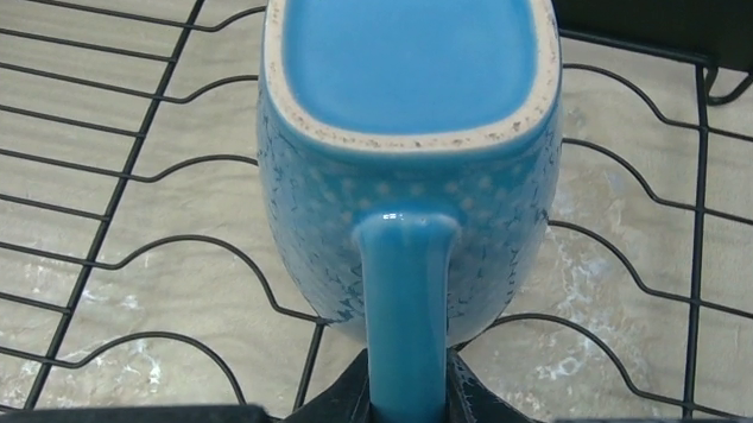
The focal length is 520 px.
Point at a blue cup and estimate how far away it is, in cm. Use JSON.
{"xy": [411, 69], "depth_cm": 8.5}
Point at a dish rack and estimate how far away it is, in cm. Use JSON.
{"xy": [701, 10], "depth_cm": 19.1}
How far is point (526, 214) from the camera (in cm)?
9.6
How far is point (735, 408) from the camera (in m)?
0.186
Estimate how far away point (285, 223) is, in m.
0.099
